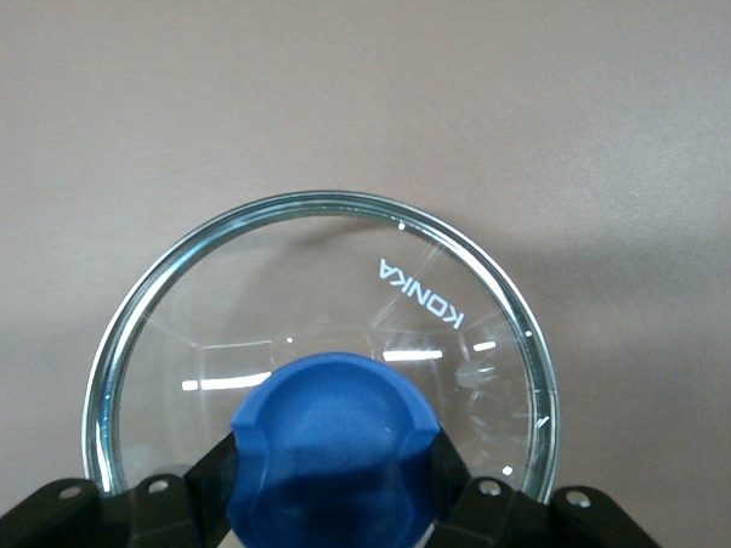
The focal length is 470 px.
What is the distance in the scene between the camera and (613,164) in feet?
0.757

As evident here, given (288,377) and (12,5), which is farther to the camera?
(12,5)

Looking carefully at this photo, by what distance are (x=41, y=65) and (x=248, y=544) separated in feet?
0.846

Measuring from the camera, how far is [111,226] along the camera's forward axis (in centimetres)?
24.4

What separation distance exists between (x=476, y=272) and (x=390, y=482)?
0.079 m

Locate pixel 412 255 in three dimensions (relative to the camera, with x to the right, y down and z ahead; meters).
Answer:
(0.023, -0.009, 0.228)

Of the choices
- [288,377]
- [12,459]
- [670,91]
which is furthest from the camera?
[12,459]

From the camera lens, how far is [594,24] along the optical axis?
230mm

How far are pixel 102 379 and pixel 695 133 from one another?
0.930 ft

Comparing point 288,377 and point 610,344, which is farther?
point 610,344

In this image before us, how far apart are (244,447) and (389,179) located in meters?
0.150

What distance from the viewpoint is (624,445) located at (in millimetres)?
232

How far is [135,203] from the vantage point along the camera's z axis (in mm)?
244

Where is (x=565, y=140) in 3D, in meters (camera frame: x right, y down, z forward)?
(0.099, -0.066, 0.232)

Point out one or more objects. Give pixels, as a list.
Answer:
- glass lid (451, 311)

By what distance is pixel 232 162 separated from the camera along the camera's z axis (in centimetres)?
24.1

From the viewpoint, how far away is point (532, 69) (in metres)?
0.232

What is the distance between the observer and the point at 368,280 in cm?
23.1
